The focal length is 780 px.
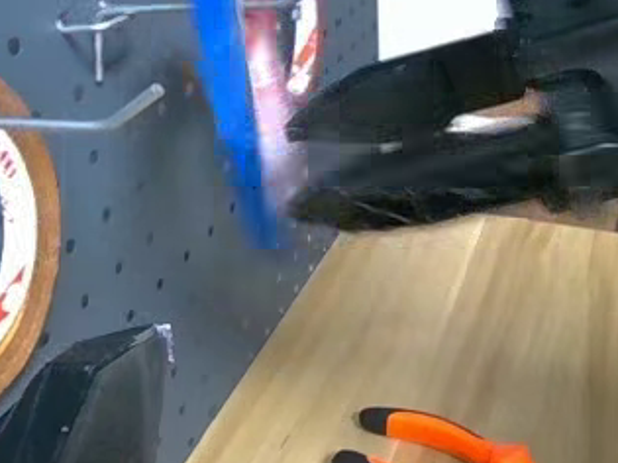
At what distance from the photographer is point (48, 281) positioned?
25.9cm

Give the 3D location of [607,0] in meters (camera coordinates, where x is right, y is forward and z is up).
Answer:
(0.077, 0.199, 0.059)

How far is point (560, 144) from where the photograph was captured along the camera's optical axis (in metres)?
0.192

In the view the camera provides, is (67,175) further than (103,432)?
Yes

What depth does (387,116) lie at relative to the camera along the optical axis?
0.251 metres

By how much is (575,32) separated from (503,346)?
285mm

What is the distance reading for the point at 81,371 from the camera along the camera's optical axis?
3.17 inches

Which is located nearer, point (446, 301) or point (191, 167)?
point (191, 167)

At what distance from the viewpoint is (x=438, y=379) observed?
0.431 meters

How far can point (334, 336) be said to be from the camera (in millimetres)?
467

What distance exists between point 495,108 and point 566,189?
0.264ft

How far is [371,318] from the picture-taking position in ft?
1.575

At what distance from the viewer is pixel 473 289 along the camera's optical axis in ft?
1.655

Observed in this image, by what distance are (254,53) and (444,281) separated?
12.56 inches

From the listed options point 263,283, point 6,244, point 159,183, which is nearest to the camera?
point 6,244

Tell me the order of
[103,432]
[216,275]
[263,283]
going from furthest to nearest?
1. [263,283]
2. [216,275]
3. [103,432]

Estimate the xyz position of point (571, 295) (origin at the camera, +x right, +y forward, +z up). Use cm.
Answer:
(17.2, 49.6, -4.2)

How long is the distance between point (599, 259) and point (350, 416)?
0.232 metres

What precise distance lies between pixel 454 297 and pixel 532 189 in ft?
1.007

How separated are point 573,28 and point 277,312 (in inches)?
12.14

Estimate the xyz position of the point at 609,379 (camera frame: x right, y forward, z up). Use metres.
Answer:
(0.169, 0.424, -0.084)

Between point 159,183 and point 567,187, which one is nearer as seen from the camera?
point 567,187

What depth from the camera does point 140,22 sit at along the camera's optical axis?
305mm
